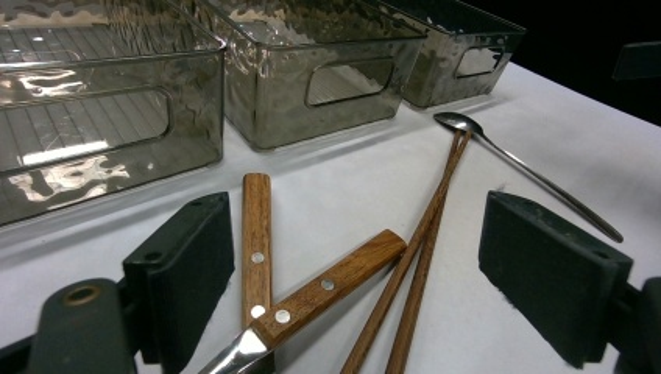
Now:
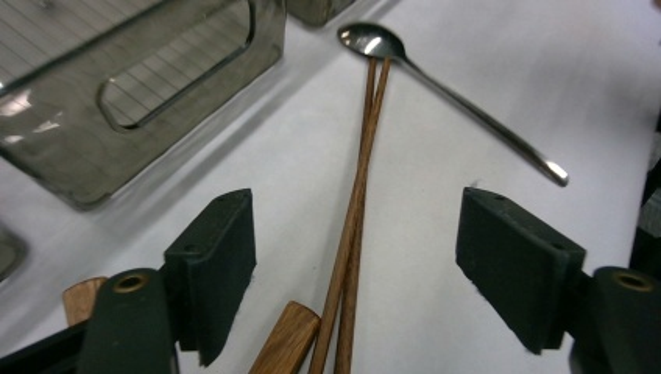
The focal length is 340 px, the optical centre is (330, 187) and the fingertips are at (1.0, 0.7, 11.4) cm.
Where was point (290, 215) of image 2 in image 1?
[389, 193]
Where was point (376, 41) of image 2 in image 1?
[462, 123]
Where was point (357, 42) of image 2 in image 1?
[448, 121]
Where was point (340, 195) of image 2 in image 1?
[427, 191]
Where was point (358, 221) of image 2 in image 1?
[439, 207]
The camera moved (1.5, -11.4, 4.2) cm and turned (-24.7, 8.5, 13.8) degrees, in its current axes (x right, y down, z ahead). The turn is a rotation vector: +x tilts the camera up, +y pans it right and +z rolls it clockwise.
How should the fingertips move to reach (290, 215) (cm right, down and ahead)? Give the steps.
In image 1: (389, 193)
Lens distortion: small
Corrected for the turn = (389, 193) rotated by (24.7, -8.5, -13.8) degrees = (322, 30)
Shift in y = 30 - 215 = -185 px
Pixels from centre = 30 - 187 = -157 px
Depth = (focal length × move down - pixels from centre × move ahead) / shift = (340 × (-11.4) - (-157) × 4.2) / (-185) = (-3876 - (-659.4)) / (-185) = -3216.6 / (-185) = 17.4 cm
Right of the camera = (x - centre x) × depth / focal length = (290 - 330) × 17.4 / 340 = -2.0 cm
Down from the camera = (y - centre y) × depth / focal length = (215 - 187) × 17.4 / 340 = 1.4 cm
From the fingertips = (right, down, depth) - fingertips = (-2.0, 1.4, 17.4) - (1.0, 0.7, 11.4) = (-3.0, 0.7, 6.0) cm
Between the fingers? no
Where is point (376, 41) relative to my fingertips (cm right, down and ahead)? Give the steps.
In image 1: (462, 123)
Lens distortion: small
Corrected for the turn = (462, 123) rotated by (24.7, -8.5, -13.8) degrees = (387, -77)
Shift in y = -77 - 41 = -118 px
Pixels from centre = -77 - 187 = -264 px
Depth = (focal length × move down - pixels from centre × move ahead) / shift = (340 × (-11.4) - (-264) × 4.2) / (-118) = (-3876 - (-1108.8)) / (-118) = -2767.2 / (-118) = 23.5 cm
Right of the camera = (x - centre x) × depth / focal length = (376 - 330) × 23.5 / 340 = 3.2 cm
Down from the camera = (y - centre y) × depth / focal length = (41 - 187) × 23.5 / 340 = -10.1 cm
From the fingertips = (right, down, depth) - fingertips = (3.2, -10.1, 23.5) - (1.0, 0.7, 11.4) = (2.2, -10.8, 12.1) cm
Between the fingers? no
